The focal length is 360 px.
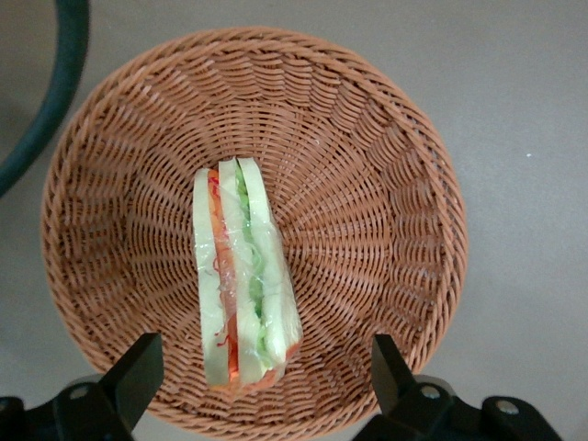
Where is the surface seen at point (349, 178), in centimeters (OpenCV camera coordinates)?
(4.0, -3.5, 26.8)

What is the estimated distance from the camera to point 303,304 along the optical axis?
287 mm

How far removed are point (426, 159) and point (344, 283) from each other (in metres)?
0.113

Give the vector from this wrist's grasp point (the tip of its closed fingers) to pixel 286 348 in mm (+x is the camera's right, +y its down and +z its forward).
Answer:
(7, 13, 26)

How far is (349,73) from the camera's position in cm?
21.7

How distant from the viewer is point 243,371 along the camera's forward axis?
7.16 inches

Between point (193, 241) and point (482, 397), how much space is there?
0.285 metres

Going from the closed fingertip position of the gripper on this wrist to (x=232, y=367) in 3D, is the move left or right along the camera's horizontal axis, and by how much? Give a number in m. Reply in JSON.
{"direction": "left", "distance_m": 0.021}

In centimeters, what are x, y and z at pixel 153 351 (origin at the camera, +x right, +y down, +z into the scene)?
(-5.6, 5.0, 14.0)

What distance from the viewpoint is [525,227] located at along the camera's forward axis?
0.283 meters

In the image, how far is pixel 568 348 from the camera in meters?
0.300

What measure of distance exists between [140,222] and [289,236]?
121 mm

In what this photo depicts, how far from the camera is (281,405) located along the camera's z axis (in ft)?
0.913

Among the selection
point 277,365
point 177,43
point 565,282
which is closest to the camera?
point 277,365

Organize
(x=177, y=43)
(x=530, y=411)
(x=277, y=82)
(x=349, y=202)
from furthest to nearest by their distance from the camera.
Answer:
(x=349, y=202)
(x=277, y=82)
(x=177, y=43)
(x=530, y=411)

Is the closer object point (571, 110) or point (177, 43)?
point (177, 43)

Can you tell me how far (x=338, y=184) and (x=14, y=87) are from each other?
0.879 feet

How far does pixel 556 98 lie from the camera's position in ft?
0.869

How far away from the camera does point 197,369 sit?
0.962 feet

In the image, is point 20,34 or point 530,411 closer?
point 530,411

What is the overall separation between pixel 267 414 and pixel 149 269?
14.9cm

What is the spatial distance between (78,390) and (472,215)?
0.278m

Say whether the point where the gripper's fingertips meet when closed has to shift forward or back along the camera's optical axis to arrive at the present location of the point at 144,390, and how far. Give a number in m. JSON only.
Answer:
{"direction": "back", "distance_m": 0.032}

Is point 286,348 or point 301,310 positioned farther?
point 301,310

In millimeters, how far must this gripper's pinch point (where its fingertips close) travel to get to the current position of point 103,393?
73

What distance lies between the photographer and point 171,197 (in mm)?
278

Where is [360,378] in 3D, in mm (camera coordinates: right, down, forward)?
(48, 115, 268)
